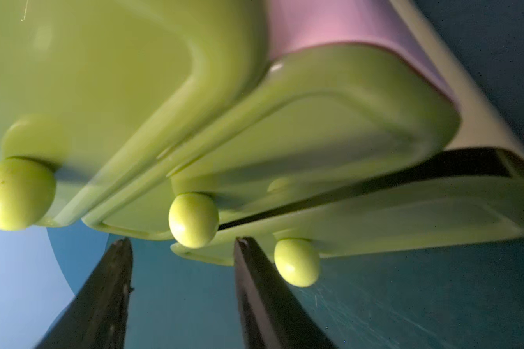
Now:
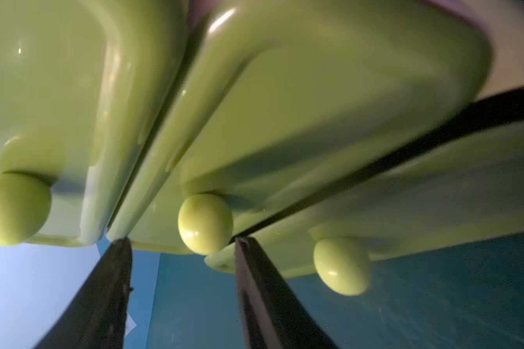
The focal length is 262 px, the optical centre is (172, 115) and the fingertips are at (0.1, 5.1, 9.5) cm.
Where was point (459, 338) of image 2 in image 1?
[373, 322]
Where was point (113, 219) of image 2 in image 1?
[97, 206]
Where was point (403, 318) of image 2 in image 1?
[333, 304]
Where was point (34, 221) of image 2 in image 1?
[40, 208]
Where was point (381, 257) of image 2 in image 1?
[326, 256]
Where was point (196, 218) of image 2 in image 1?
[190, 216]
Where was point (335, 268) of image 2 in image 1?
[292, 263]
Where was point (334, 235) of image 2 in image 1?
[295, 237]
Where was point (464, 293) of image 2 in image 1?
[382, 288]
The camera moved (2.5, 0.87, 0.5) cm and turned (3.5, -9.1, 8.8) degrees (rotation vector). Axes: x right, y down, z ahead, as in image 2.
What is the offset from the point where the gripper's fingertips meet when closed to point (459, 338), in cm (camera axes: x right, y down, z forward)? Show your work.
In image 1: (373, 322)
Lens distortion: small, but non-square pixels can throw off triangulation
Depth ≈ 10.7 cm
Right of the camera ≈ 11.7 cm
Down from the camera ≈ 8.5 cm
Offset = (right, down, depth) - fingertips = (11.7, 8.5, 10.7) - (0.1, 5.1, 9.5) = (11.6, 3.4, 1.2) cm
Would closing now pinch that exact spot? no
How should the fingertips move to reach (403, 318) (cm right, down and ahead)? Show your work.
In image 1: (333, 304)
Lens distortion: small, but non-square pixels can throw off triangulation
Depth ≈ 12.6 cm
Right of the camera ≈ 11.1 cm
Down from the camera ≈ 9.1 cm
Offset = (right, down, depth) - fingertips = (11.1, 9.1, 12.6) - (0.1, 5.1, 9.5) = (11.0, 4.0, 3.1) cm
Would closing now pinch that exact spot? no
